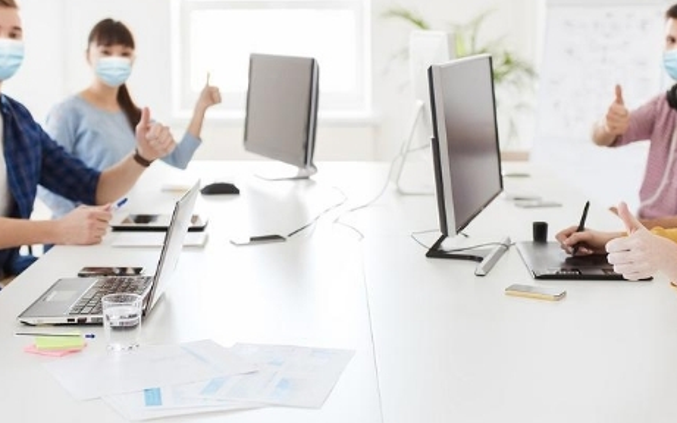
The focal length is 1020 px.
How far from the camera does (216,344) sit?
1791 millimetres

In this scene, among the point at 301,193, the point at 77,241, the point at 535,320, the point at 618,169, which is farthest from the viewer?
the point at 618,169

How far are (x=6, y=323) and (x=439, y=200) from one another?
92cm

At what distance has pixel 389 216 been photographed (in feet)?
9.95

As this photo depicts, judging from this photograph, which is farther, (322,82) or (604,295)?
(322,82)

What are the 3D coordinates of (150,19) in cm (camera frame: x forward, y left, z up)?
(630, 116, 119)

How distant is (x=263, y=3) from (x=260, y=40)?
24 cm

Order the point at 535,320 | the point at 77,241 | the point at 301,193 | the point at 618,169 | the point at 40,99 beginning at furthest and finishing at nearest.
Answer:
the point at 40,99, the point at 618,169, the point at 301,193, the point at 77,241, the point at 535,320

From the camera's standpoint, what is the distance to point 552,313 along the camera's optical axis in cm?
199

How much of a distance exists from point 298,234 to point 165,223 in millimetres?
375

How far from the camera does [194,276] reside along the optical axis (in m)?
2.30

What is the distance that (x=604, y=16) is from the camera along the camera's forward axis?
4.32 metres

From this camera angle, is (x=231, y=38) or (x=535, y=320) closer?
(x=535, y=320)

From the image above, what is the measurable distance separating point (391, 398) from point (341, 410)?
0.08 meters

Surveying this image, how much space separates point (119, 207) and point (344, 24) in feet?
11.8

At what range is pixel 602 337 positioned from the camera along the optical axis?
183 cm

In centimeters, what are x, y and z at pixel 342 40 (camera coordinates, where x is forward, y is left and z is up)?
(663, -3, 111)

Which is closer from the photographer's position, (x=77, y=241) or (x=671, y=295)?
(x=671, y=295)

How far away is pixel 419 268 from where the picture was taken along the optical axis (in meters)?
2.37

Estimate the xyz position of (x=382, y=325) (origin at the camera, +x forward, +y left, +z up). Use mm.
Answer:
(1911, -82, -211)

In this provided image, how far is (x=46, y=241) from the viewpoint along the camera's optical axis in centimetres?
257

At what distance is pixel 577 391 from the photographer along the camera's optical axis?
1.56 m

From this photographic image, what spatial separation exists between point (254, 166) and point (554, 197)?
4.29 ft
